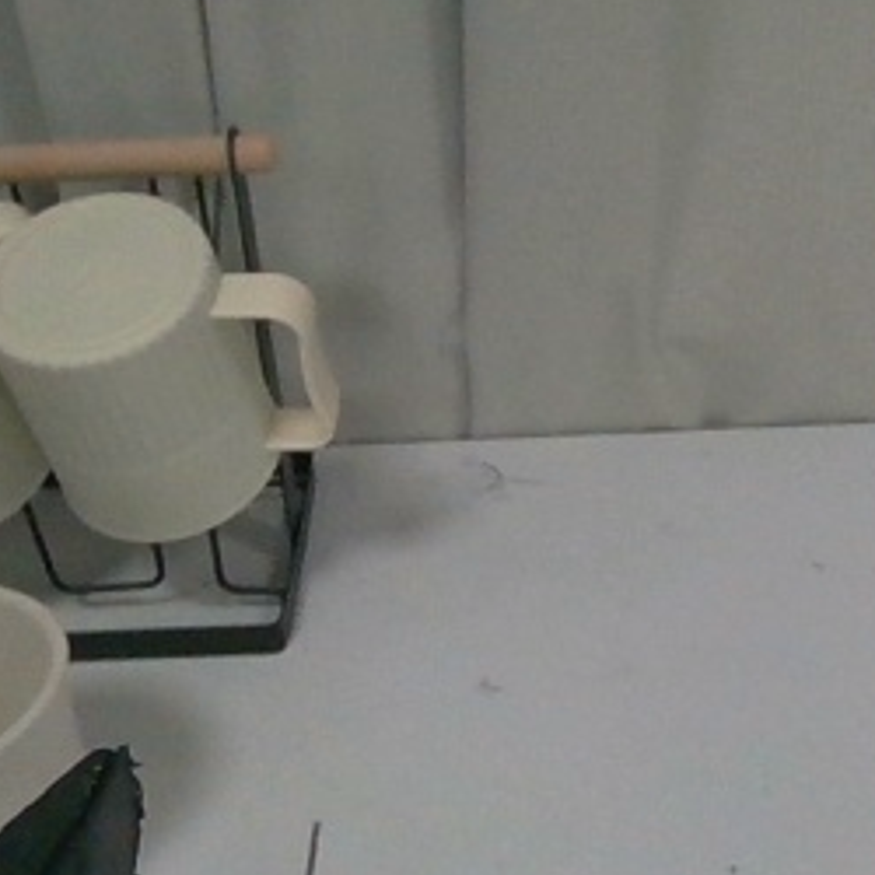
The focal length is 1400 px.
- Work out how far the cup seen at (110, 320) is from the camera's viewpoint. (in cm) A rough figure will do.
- 43 centimetres
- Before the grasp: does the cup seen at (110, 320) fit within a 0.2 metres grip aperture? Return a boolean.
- true
